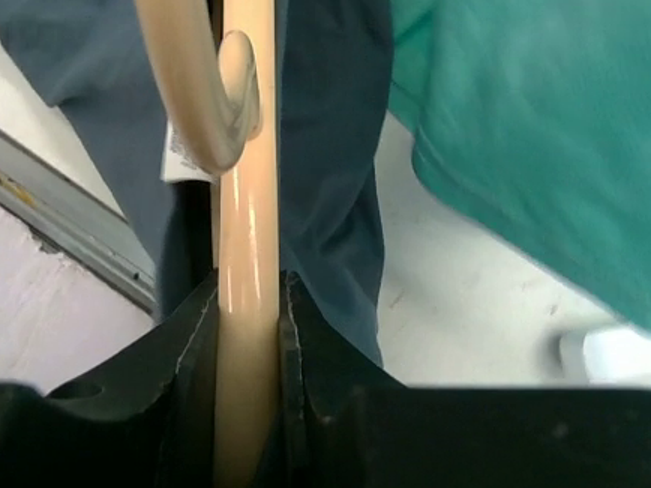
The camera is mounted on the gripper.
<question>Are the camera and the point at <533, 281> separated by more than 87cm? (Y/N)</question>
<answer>N.</answer>
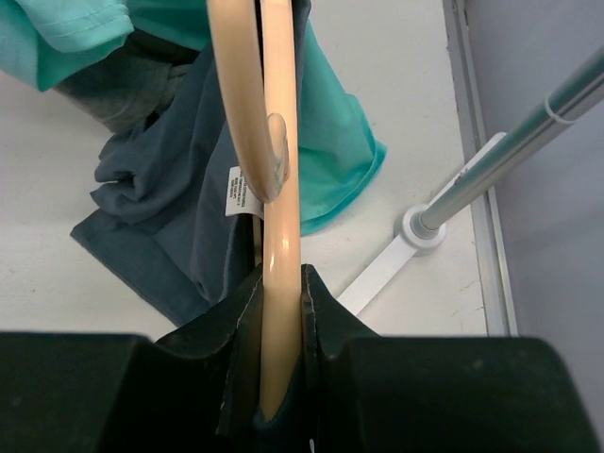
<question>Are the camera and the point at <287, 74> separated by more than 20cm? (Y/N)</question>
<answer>N.</answer>
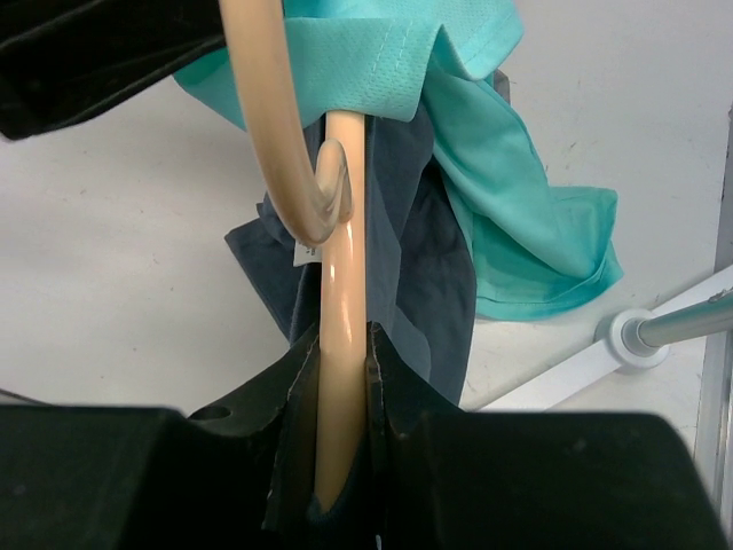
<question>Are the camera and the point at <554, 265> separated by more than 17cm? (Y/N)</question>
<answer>Y.</answer>
